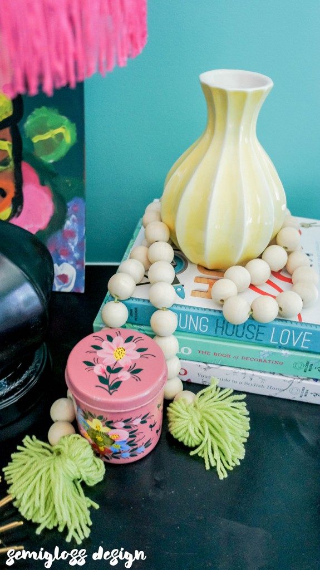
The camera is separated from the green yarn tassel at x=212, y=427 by 27.3 inches.
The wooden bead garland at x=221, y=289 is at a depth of 28.1 inches.
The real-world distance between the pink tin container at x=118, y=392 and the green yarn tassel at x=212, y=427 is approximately 4.2 inches.
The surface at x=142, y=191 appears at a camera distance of 35.7 inches.
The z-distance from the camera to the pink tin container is 25.4 inches.
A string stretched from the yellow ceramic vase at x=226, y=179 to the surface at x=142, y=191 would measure 8.1 inches.
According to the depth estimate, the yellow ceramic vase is 28.4 inches from the camera.
